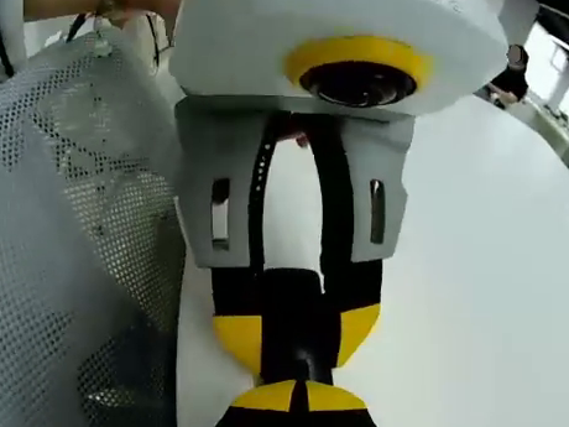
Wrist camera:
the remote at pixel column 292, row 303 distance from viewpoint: 0.14 metres
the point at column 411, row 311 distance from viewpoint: 0.16 metres
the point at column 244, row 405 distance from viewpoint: 0.07 metres
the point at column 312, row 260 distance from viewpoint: 0.18 metres
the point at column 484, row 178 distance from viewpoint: 0.29 metres
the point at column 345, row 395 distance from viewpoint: 0.08 metres
